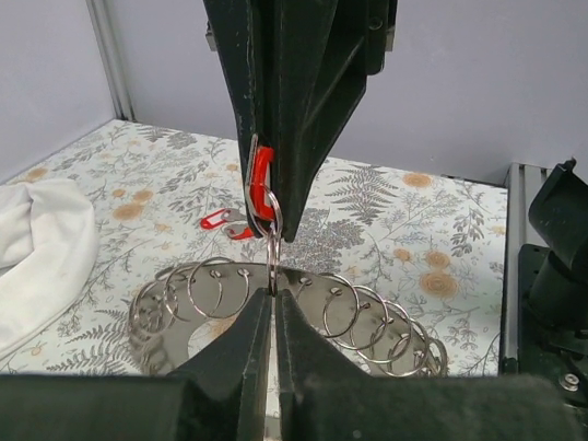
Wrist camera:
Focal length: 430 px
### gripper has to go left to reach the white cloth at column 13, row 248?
yes

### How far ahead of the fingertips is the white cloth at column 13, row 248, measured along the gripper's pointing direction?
8.6 inches

